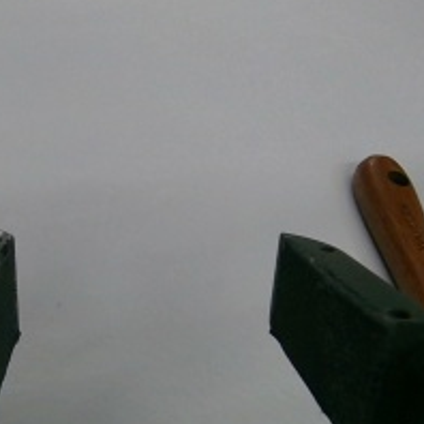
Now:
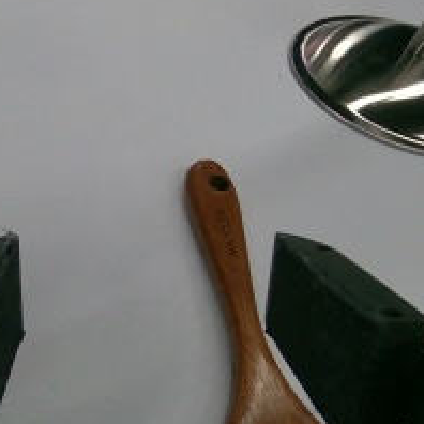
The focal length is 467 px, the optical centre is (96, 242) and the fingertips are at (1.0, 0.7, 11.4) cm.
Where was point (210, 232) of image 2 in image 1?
[396, 225]
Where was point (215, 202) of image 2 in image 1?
[396, 196]
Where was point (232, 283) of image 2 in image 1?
out of view
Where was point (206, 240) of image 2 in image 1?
[389, 233]
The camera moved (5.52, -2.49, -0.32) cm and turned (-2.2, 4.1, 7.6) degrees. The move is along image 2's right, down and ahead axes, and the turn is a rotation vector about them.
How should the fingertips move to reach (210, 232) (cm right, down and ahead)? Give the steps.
Match in image 1: (396, 225)
Lens distortion: small
Corrected for the turn = (396, 225) rotated by (2.2, -4.1, -7.6) degrees = (346, 172)
Shift in x = 346 − 210 = 136 px
Pixels from centre = 346 − 96 = 250 px
Depth = (focal length × move right − pixels from centre × move ahead) ÷ shift = (467 × 5.52 − 250 × (-0.32)) ÷ 136 = (2577.84 − (-80)) ÷ 136 = 2657.84 ÷ 136 = 19.5 cm
Right of the camera = (x − centre x) × depth ÷ focal length = (210 − 96) × 19.5 ÷ 467 = 4.8 cm
Down from the camera = (y − centre y) × depth ÷ focal length = (232 − 242) × 19.5 ÷ 467 = -0.4 cm
Offset = (right, down, depth) − fingertips = (4.8, -0.4, 19.5) − (1.0, 0.7, 11.4) = (3.8, -1.1, 8.1) cm
Would closing now pinch that exact spot? no
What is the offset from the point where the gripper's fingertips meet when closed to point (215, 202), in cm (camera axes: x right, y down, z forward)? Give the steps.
Match in image 1: (396, 196)
Lens distortion: small
Corrected for the turn = (396, 196) rotated by (2.2, -4.1, -7.6) degrees = (343, 144)
Shift in x = 343 − 215 = 128 px
Pixels from centre = 343 − 96 = 247 px
Depth = (focal length × move right − pixels from centre × move ahead) ÷ shift = (467 × 5.52 − 247 × (-0.32)) ÷ 128 = (2577.84 − (-79.04)) ÷ 128 = 2656.88 ÷ 128 = 20.8 cm
Right of the camera = (x − centre x) × depth ÷ focal length = (215 − 96) × 20.8 ÷ 467 = 5.3 cm
Down from the camera = (y − centre y) × depth ÷ focal length = (202 − 242) × 20.8 ÷ 467 = -1.8 cm
Offset = (right, down, depth) − fingertips = (5.3, -1.8, 20.8) − (1.0, 0.7, 11.4) = (4.3, -2.5, 9.4) cm
Would closing now pinch that exact spot? no
